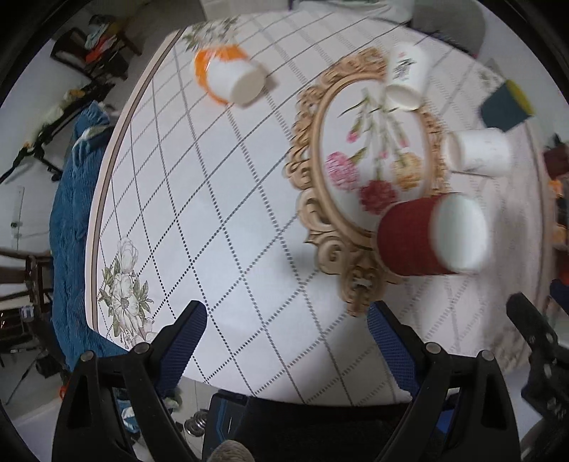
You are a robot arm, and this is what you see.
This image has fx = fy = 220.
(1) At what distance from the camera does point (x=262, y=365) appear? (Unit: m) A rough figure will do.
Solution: Its depth is about 0.24 meters.
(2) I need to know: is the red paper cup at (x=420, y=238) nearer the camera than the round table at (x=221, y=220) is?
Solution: yes
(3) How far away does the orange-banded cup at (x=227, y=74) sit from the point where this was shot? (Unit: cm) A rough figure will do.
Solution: I'd say 19 centimeters.
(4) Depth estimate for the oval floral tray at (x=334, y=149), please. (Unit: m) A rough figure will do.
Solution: Roughly 0.24 meters.
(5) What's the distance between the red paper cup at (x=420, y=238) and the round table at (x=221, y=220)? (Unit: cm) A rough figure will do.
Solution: roughly 21 centimeters
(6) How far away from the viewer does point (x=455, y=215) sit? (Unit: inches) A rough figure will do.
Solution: Looks like 5 inches.
